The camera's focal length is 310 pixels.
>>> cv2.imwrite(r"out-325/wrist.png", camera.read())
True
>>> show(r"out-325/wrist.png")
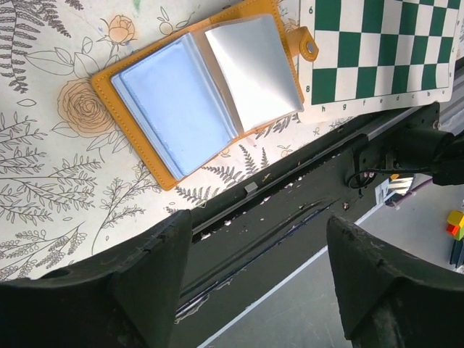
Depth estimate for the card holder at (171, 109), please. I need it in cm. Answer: 24.4
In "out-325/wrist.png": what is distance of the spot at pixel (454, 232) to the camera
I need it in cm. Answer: 63.4
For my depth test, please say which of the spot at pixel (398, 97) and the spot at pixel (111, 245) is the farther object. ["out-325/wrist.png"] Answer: spot at pixel (398, 97)
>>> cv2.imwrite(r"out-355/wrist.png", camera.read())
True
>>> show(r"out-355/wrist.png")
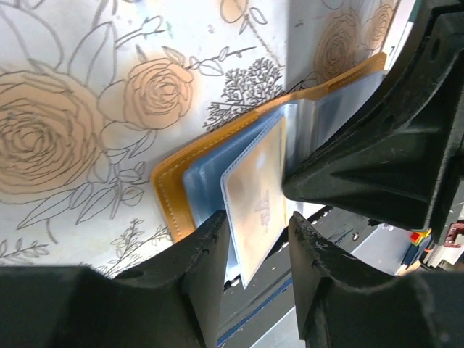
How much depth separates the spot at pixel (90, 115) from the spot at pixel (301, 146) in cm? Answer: 7.6
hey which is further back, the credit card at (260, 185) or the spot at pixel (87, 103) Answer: credit card at (260, 185)
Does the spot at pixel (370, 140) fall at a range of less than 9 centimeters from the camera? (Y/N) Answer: N
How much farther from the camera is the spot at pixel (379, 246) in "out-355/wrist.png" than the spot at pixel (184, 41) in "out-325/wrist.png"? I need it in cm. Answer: 23.7
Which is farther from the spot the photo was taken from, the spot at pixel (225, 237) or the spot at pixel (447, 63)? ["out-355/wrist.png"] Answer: spot at pixel (225, 237)
